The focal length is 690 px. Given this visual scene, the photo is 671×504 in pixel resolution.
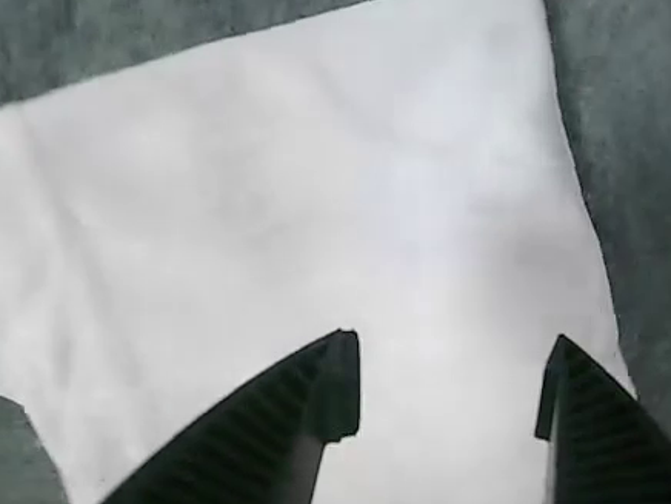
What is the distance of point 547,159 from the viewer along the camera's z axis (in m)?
0.207

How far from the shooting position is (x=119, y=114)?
0.202 metres

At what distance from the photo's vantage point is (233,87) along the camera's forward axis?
20.2 centimetres

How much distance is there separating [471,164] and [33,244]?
0.424ft

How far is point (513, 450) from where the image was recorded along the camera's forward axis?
8.86 inches

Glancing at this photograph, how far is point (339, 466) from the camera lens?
0.739 ft

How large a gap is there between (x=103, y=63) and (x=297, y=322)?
0.300ft

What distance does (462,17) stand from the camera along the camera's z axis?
0.653 feet

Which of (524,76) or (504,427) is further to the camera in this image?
(504,427)

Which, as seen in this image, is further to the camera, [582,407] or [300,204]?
[300,204]

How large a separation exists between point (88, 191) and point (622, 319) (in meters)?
0.167

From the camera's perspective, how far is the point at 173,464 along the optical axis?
0.097 metres

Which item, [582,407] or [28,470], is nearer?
[582,407]

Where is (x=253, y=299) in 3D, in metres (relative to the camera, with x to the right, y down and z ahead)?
(-0.025, 0.014, 0.213)

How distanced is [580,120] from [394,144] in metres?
0.058

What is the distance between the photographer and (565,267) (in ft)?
0.700

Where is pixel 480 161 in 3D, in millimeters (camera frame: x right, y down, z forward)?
(44, -28, 207)

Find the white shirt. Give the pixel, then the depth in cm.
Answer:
[273, 194], 20.7 cm
